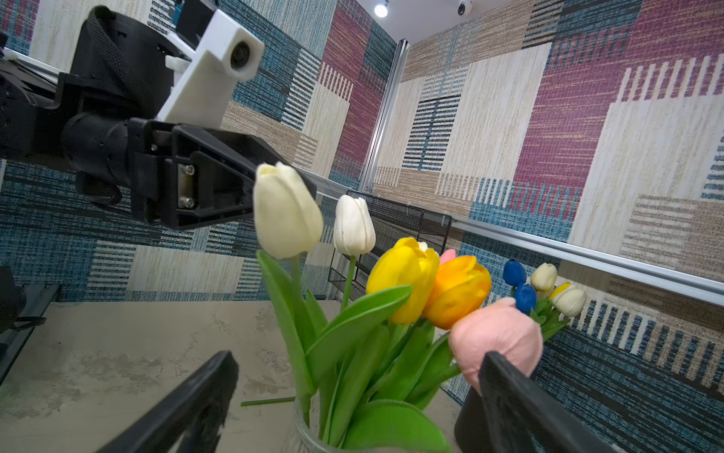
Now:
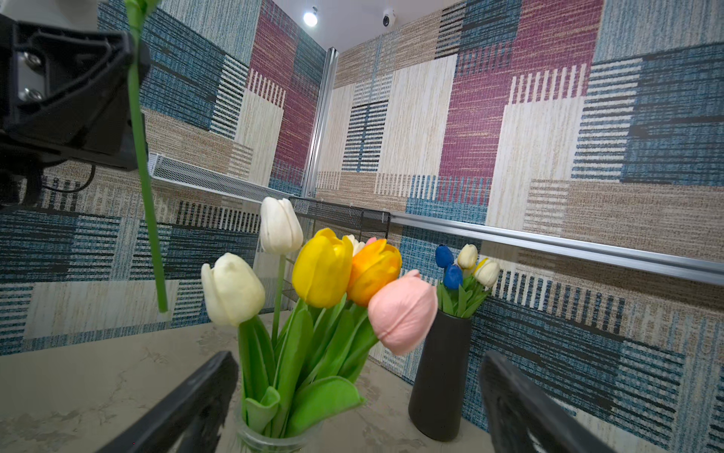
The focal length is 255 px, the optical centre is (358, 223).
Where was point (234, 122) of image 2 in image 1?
[303, 114]
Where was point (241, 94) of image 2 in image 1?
[312, 87]
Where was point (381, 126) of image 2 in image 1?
[450, 122]
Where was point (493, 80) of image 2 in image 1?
[597, 73]
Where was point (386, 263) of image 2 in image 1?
[475, 285]
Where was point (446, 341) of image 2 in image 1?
hidden
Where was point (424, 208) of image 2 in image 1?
[491, 215]
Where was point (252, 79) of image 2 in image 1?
[322, 73]
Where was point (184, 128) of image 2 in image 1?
[259, 118]
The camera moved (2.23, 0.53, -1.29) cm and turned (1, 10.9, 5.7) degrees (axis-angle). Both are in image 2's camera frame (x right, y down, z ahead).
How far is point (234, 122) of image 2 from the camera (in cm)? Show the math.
Same point in image 1: (303, 114)
Lens distortion: small, but non-square pixels can throw off triangulation
Depth ≈ 77.3 cm
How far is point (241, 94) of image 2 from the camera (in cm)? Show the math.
Same point in image 1: (312, 87)
Lens distortion: small, but non-square pixels can throw off triangulation
Depth ≈ 77.7 cm
